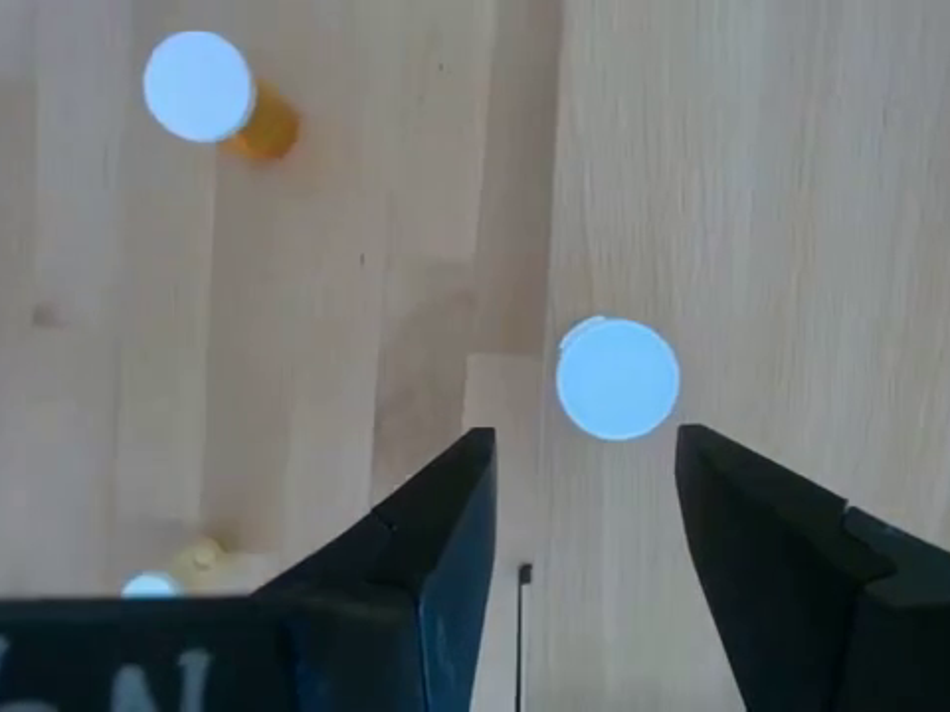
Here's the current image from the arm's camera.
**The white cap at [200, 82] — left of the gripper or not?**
yes

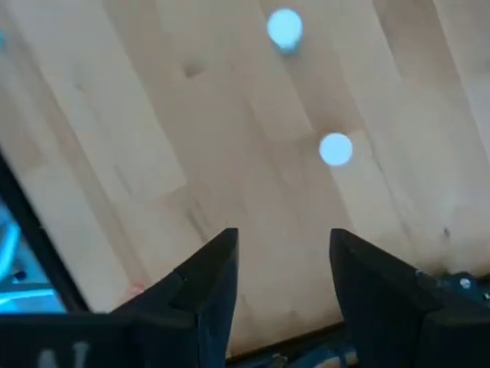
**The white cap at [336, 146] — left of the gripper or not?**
no

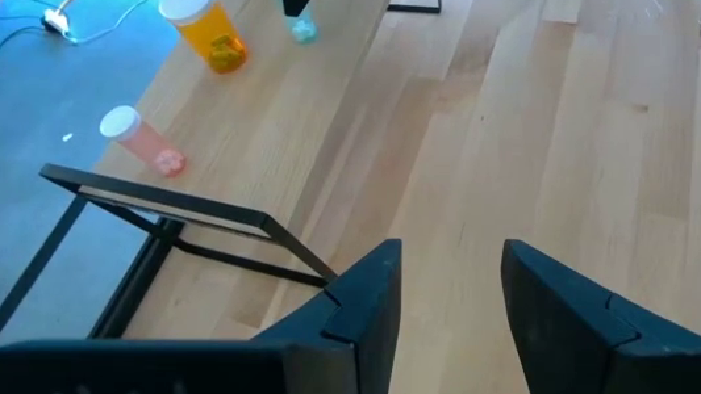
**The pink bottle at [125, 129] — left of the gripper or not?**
yes

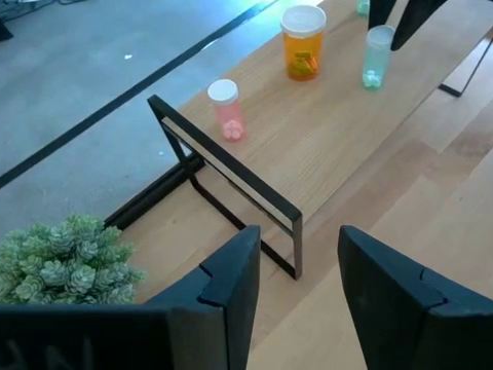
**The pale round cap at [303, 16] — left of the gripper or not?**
no

